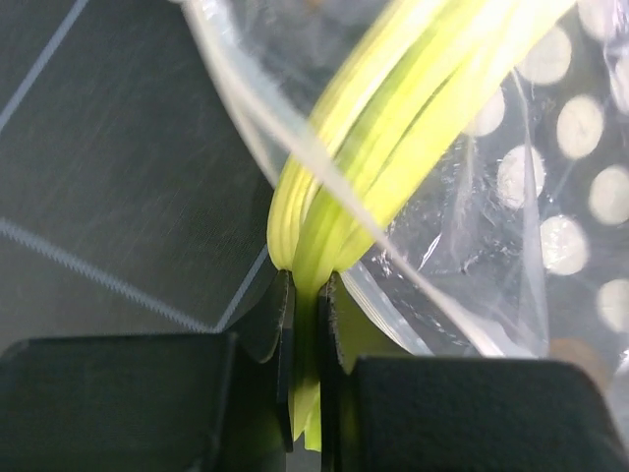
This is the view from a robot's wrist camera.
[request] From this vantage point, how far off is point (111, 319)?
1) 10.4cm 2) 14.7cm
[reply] 2
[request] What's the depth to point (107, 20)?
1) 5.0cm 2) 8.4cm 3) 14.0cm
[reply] 3
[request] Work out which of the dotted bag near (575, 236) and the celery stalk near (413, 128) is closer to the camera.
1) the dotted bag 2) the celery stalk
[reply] 2
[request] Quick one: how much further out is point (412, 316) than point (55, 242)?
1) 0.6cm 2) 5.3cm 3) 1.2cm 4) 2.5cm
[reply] 4
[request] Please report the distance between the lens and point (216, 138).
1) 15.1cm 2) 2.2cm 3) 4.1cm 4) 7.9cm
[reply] 1
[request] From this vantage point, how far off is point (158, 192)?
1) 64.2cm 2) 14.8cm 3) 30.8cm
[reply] 2
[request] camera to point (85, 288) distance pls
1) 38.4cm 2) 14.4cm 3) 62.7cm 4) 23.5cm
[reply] 2
